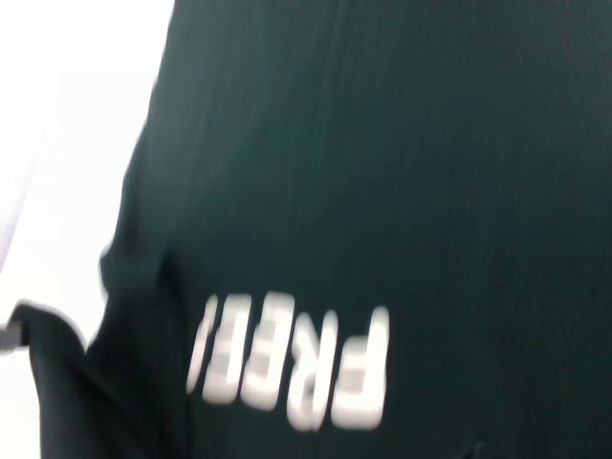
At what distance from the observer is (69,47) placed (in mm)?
829

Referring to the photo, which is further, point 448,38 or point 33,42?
point 33,42

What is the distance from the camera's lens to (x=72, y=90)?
0.791 m

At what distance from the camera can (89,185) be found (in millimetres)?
652

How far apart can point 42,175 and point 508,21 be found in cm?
64.7

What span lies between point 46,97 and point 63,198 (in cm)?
20.2

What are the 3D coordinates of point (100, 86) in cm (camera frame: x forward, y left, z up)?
(72.5, 26.2, 18.0)

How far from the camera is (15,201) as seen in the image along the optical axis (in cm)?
77.9

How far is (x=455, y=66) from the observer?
1.096ft

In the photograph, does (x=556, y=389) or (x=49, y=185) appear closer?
(x=556, y=389)

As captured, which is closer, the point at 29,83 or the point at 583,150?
the point at 583,150

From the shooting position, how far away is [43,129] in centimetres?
80.4

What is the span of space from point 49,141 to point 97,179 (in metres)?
0.207

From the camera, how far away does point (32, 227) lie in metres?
0.731

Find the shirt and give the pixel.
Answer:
(402, 143)

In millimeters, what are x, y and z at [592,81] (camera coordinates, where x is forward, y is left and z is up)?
(279, -134, 72)

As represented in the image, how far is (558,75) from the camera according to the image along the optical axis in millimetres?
292

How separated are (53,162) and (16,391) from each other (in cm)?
30.3
